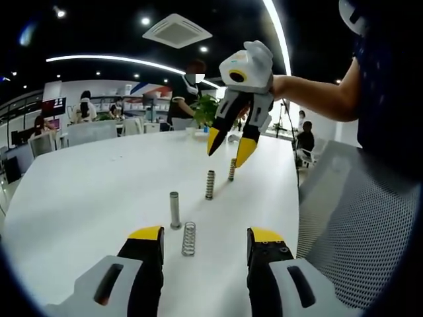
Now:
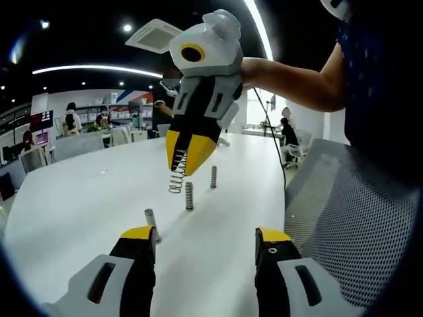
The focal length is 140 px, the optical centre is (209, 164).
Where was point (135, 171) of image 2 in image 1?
[150, 160]
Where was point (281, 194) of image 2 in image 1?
[295, 191]
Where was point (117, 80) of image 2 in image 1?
[132, 72]
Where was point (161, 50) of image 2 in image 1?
[179, 45]
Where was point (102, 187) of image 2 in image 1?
[117, 173]
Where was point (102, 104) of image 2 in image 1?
[116, 94]
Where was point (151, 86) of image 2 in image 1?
[166, 80]
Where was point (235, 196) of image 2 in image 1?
[251, 190]
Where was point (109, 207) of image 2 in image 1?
[124, 192]
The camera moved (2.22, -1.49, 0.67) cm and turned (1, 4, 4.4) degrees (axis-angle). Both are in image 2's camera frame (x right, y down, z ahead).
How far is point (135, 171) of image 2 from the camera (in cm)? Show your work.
Match in image 1: (150, 160)
Lens distortion: too large to triangulate
Depth ≈ 46.2 cm
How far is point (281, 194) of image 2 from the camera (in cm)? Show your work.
Match in image 1: (295, 191)
Lens distortion: too large to triangulate
Depth ≈ 32.4 cm
